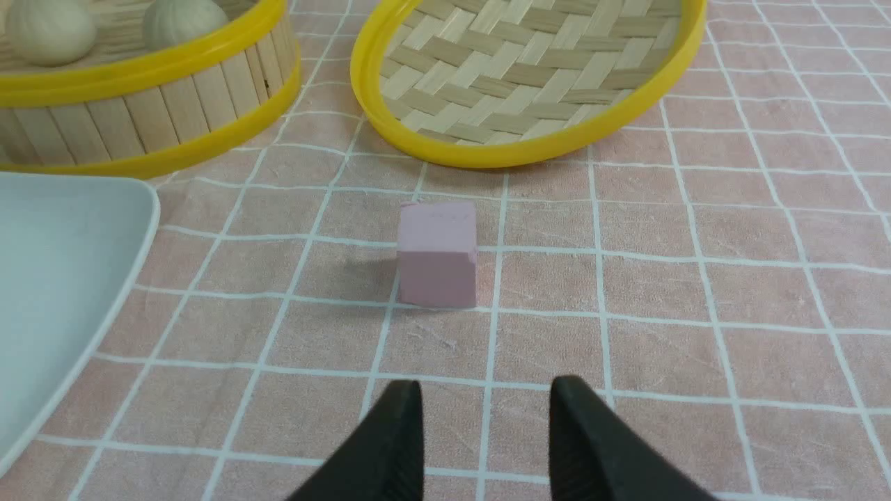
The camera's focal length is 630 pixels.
The real width of the pink-purple cube is roughly 3.3 centimetres.
Going straight from the pink-purple cube at x=437, y=225 to the plate at x=79, y=221 covers 19.1 centimetres.
Looking through the camera, the plate at x=79, y=221 is about 32.4 centimetres away.
The overall length of the pink-purple cube works out to 4.7 centimetres.
